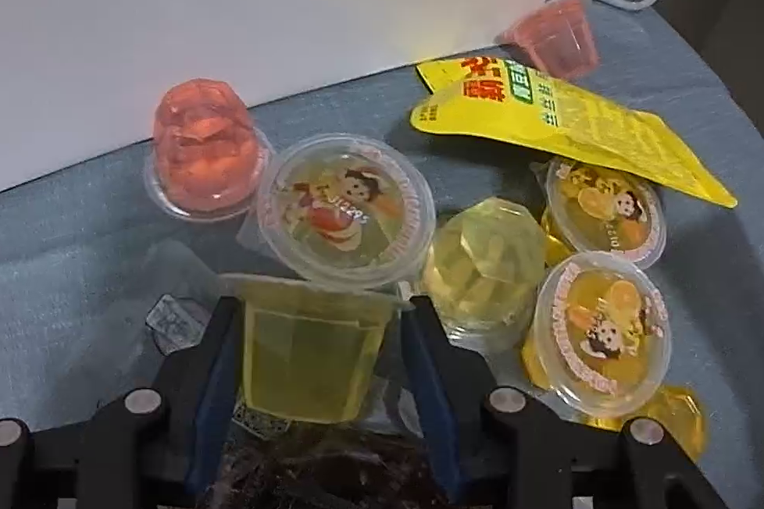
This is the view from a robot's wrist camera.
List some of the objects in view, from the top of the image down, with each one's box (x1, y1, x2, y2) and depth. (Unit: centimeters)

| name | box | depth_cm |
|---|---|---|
| yellow snack packet | [410, 55, 737, 208] | 14.8 |
| red jelly cup | [145, 79, 270, 222] | 14.5 |

